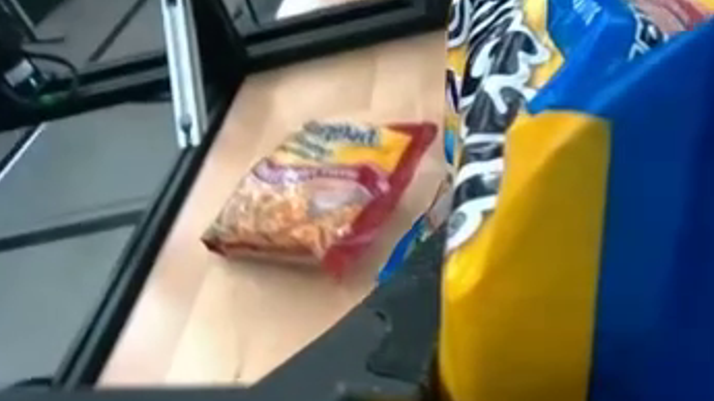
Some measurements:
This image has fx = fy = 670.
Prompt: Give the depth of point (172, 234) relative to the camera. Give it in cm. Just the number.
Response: 51.0

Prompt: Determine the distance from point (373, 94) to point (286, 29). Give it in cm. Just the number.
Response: 15.4

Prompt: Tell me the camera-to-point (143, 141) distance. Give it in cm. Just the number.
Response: 238.1

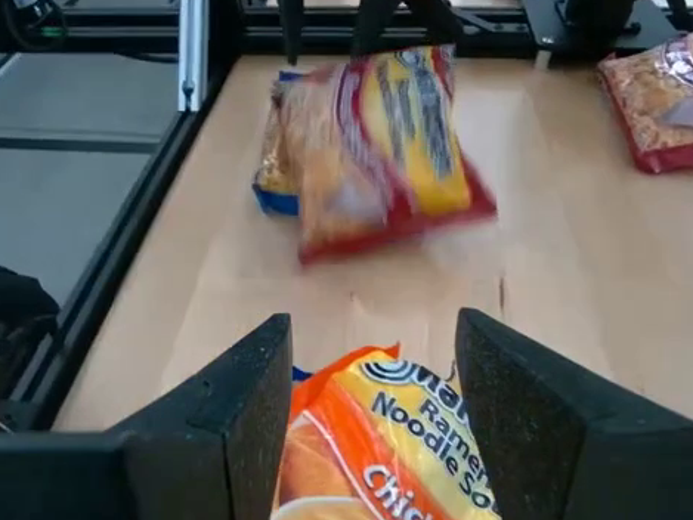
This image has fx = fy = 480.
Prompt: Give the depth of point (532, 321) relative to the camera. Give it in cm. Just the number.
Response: 27.2

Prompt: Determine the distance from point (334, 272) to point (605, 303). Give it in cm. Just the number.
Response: 15.6

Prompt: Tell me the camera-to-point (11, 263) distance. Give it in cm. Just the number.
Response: 131.6

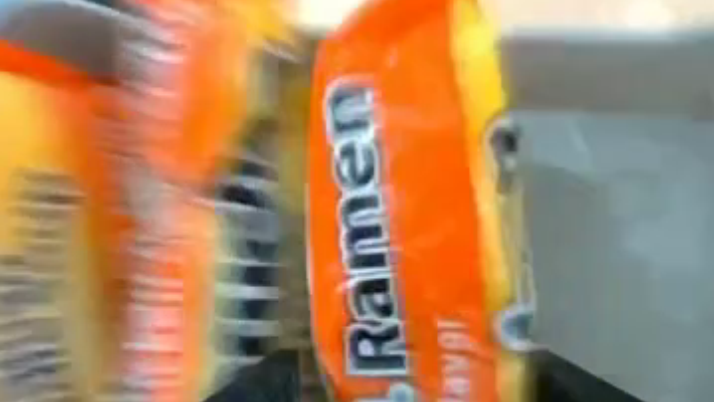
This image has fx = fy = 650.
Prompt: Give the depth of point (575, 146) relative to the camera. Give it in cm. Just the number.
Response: 18.3

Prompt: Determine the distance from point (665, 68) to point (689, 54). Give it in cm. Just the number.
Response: 0.7

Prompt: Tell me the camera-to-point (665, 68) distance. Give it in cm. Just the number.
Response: 17.9

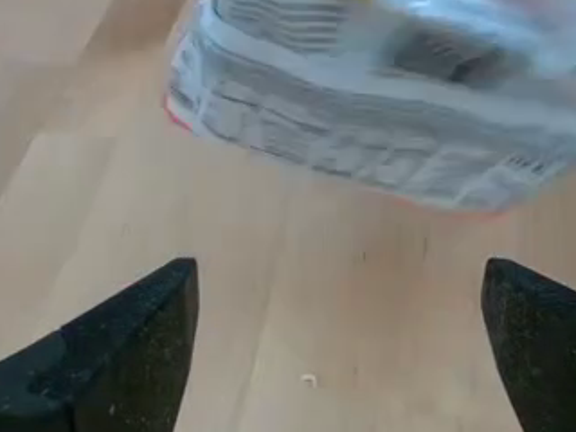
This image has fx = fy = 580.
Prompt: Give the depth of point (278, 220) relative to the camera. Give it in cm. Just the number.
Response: 25.1

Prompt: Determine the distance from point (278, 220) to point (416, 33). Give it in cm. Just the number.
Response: 13.6

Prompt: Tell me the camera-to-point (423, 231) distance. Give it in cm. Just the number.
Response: 24.0

